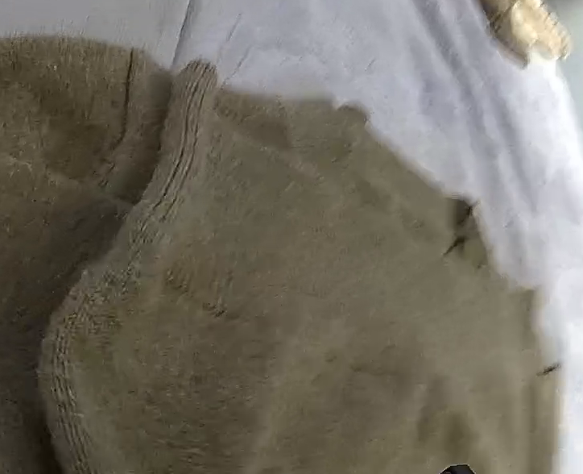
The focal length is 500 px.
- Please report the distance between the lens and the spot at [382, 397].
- About 22.1 centimeters.
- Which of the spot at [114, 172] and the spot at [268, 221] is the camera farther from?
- The spot at [268, 221].
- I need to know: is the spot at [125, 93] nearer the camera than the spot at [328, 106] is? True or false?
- True.
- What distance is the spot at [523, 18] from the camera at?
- About 65.9 centimeters.
